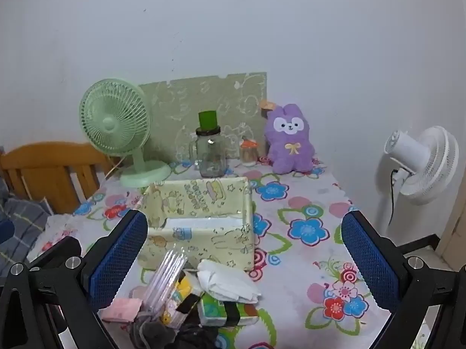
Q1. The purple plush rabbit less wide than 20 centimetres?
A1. yes

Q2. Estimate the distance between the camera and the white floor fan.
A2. about 58.3 centimetres

